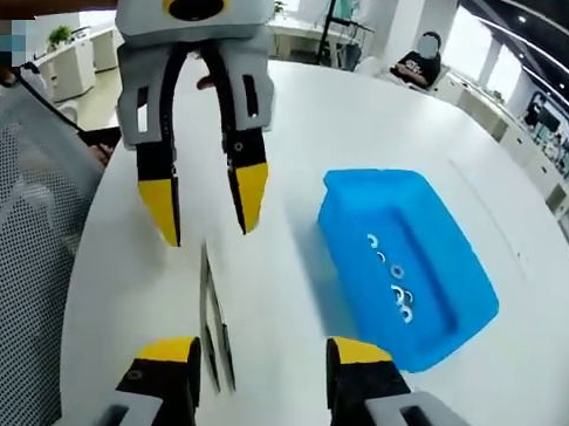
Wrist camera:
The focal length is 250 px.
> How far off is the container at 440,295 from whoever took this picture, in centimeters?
Roughly 20 cm.
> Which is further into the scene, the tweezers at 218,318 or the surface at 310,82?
The surface at 310,82 sits farther back.
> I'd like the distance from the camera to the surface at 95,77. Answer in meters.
About 2.43 m.
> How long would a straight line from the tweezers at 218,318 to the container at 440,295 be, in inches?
It's about 8 in.
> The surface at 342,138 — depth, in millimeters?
357 mm from the camera.
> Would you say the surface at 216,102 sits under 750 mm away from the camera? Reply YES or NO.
YES
